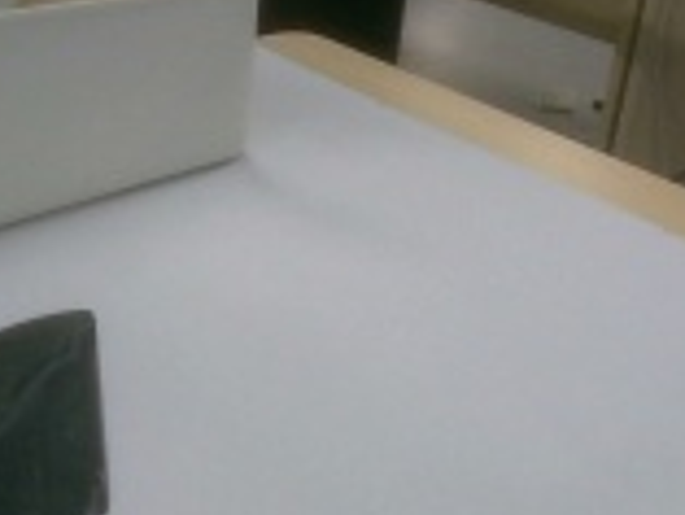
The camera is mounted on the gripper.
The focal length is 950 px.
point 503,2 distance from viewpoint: 216.1 centimeters.
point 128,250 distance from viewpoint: 40.9 centimeters.
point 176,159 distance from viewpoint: 46.1 centimeters.
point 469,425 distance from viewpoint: 32.1 centimeters.
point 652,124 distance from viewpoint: 211.1 centimeters.
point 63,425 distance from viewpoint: 8.3 centimeters.
